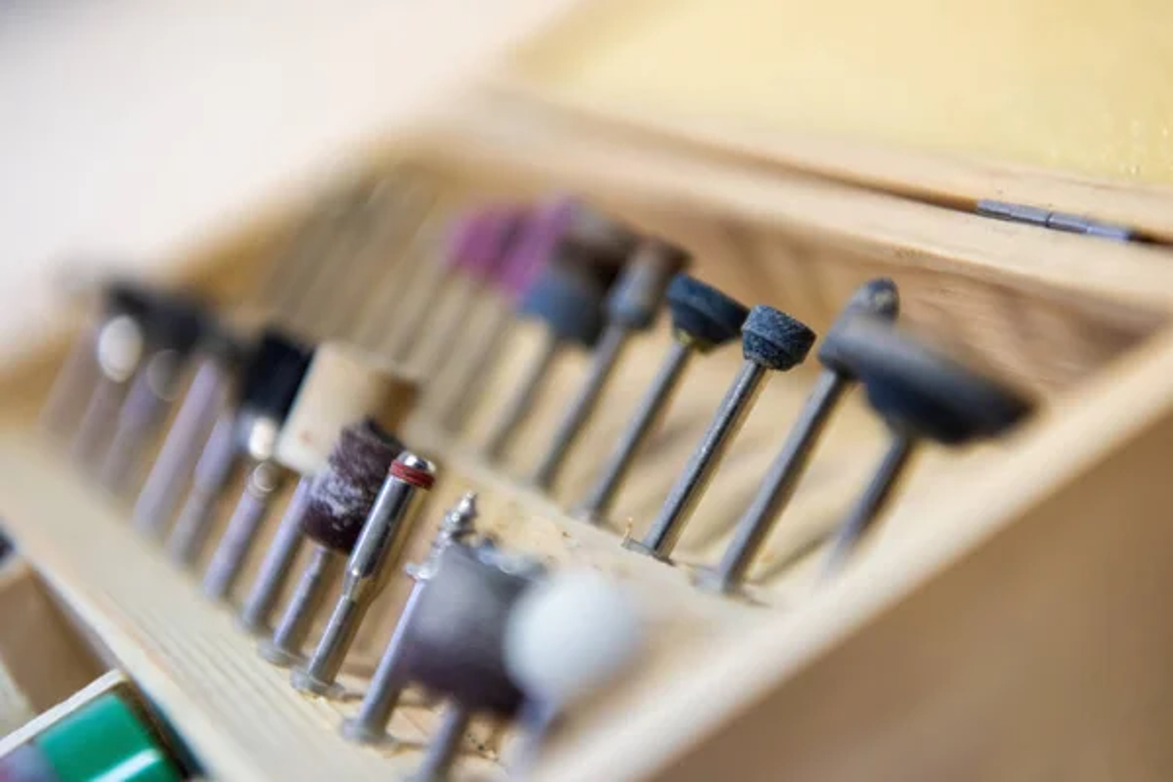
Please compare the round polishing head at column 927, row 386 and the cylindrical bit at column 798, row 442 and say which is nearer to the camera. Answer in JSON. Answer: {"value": "round polishing head"}
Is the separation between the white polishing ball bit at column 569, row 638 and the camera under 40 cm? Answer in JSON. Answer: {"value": true}
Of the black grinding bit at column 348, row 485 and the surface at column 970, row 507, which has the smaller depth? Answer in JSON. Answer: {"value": "surface at column 970, row 507"}
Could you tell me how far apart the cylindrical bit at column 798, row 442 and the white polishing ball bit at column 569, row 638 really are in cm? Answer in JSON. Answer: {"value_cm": 4.4}
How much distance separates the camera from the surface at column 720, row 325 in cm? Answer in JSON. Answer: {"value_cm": 20.4}
